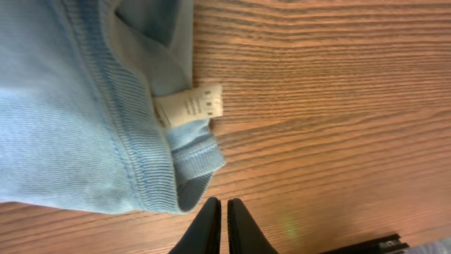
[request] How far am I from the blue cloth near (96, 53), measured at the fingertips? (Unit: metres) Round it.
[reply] 0.09
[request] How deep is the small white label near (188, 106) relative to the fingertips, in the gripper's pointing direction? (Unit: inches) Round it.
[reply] 2
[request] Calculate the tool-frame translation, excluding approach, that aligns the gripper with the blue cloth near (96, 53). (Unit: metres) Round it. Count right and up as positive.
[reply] -0.05, 0.06
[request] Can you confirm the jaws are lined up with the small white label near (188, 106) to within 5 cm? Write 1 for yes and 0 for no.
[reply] 1
